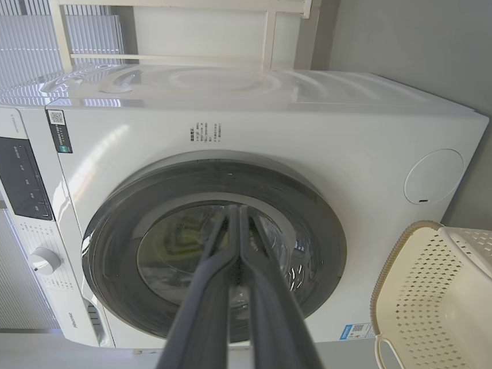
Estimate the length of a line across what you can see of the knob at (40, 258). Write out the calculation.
Real span: about 5.0 cm
Edge pixels: (33, 251), (53, 271)
Apparent span = sqrt((53 - 33)^2 + (271 - 251)^2) = 28 px
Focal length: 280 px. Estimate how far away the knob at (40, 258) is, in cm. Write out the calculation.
Depth = focal length * real span / apparent span = 280 * 5.0 / 28 = 50.0 cm
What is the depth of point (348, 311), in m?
0.632
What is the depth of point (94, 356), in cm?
162.9
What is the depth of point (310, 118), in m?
0.407
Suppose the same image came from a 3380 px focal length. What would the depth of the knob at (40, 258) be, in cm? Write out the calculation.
Depth = focal length * real span / apparent span = 3380 * 5.0 / 28 = 603.6 cm
